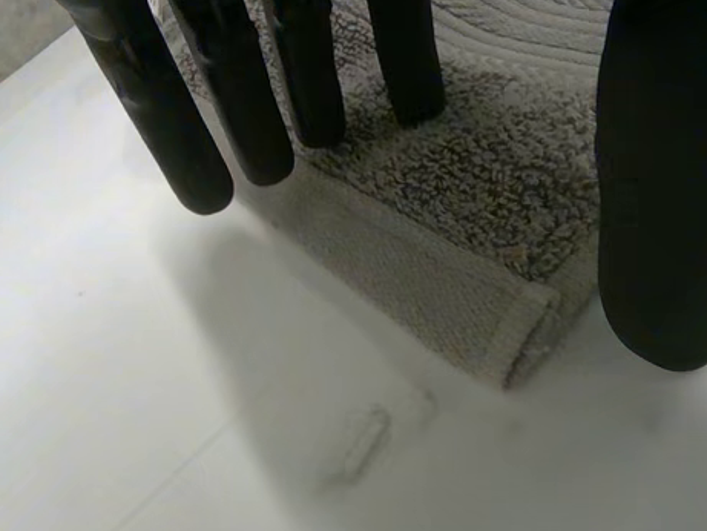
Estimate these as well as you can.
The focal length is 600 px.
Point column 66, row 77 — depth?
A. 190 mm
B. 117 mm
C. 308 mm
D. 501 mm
D.
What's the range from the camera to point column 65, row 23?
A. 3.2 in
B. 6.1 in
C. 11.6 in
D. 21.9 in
D.
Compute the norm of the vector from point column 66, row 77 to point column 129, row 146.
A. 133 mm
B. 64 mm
A.
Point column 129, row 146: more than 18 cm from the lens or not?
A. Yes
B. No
A.
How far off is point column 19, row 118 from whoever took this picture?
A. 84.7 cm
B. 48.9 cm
B.
